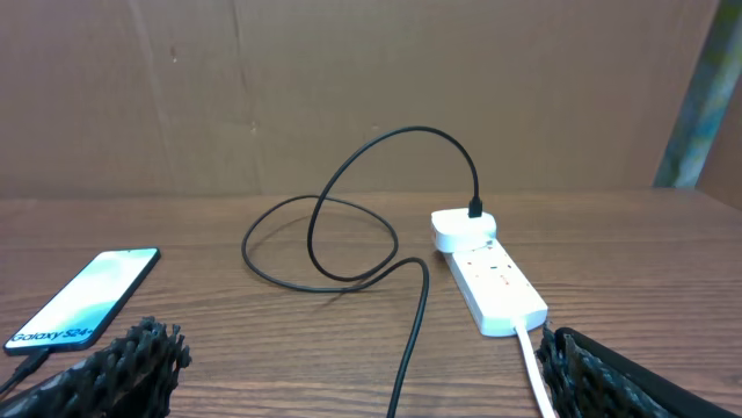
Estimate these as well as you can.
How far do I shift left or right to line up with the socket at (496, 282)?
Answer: 0.125 meters right
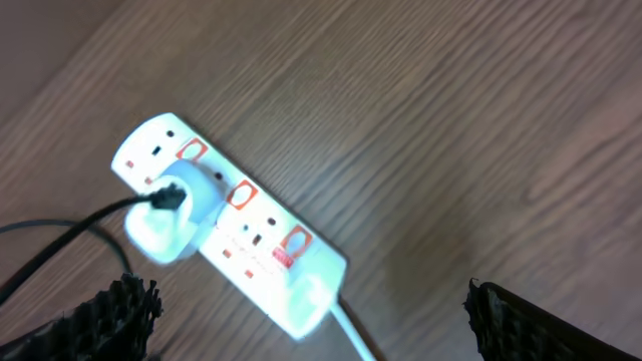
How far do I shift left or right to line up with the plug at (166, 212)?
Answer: 0.103 meters left
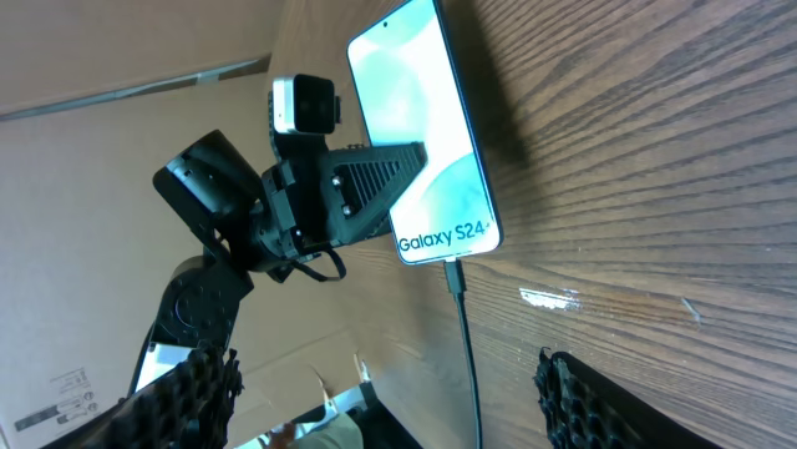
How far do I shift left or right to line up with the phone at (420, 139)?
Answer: 0.015 meters right
